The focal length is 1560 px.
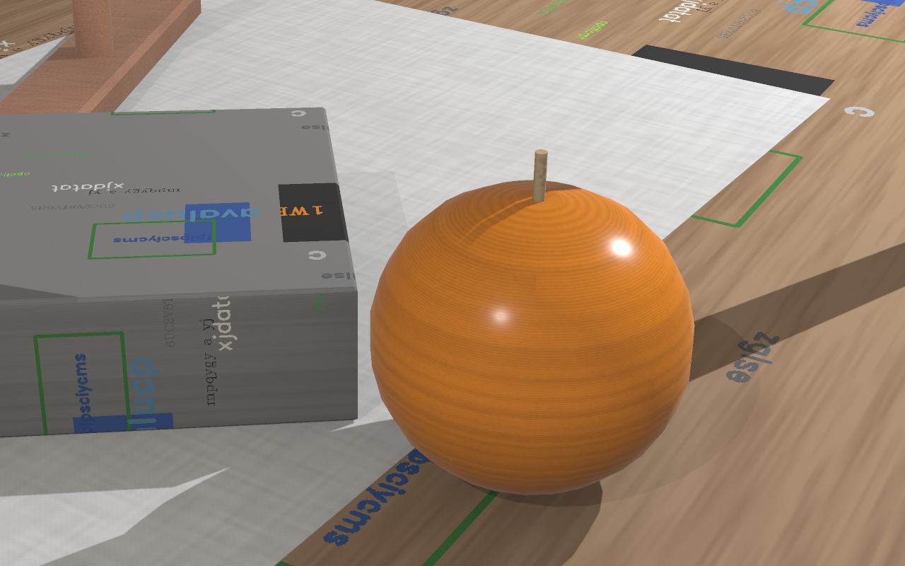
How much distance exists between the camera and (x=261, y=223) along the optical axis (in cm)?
35.9

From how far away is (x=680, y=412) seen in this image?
0.35m

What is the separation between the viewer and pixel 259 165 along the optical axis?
0.39m

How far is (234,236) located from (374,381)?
0.154 feet

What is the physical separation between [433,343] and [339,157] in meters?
0.20

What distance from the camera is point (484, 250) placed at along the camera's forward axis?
11.65 inches

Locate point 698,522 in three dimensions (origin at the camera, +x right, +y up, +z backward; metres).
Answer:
(0.050, -0.049, -0.317)

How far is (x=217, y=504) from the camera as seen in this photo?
1.042 feet

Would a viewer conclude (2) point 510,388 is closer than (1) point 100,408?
Yes

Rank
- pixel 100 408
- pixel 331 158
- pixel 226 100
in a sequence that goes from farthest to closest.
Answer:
pixel 226 100, pixel 331 158, pixel 100 408

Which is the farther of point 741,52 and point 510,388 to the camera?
point 741,52

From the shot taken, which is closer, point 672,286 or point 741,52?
point 672,286

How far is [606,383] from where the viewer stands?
29.2 cm

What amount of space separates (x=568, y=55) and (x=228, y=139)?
0.20 meters

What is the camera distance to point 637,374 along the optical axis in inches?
11.61

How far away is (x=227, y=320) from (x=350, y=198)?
0.424ft

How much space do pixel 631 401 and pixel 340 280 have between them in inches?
2.90

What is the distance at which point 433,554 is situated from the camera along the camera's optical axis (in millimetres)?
305

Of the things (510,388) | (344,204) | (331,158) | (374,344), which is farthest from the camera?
(344,204)

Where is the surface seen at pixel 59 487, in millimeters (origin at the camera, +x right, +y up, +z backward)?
(-81, -42, -322)

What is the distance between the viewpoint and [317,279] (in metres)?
0.34

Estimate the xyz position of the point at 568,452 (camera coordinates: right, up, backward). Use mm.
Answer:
(22, -32, -297)

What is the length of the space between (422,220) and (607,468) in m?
0.06
